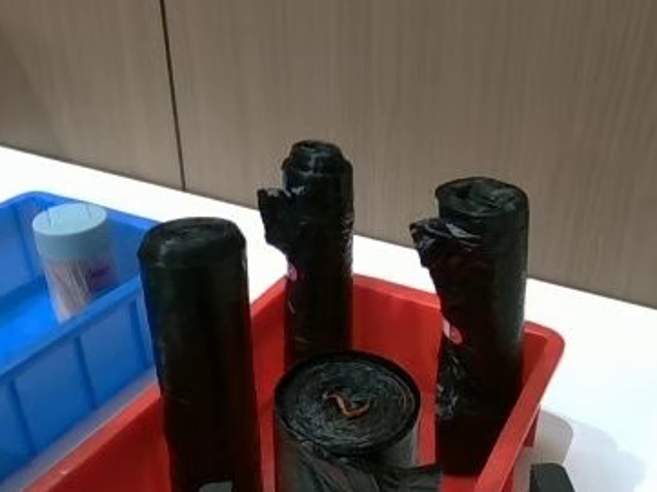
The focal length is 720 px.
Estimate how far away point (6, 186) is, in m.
0.74
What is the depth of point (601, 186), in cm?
54.9
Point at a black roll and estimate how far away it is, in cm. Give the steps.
Location: (193, 268)
Endpoints: (156, 375), (251, 368)
Size in pixels = √((251 - 156)² + (375 - 368)²) = 95 px
Physical size ≈ 4.2 cm
Distance = focal length × physical size / size in pixels = 720 × 4.2 / 95 = 31.8 cm
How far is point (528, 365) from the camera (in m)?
0.41
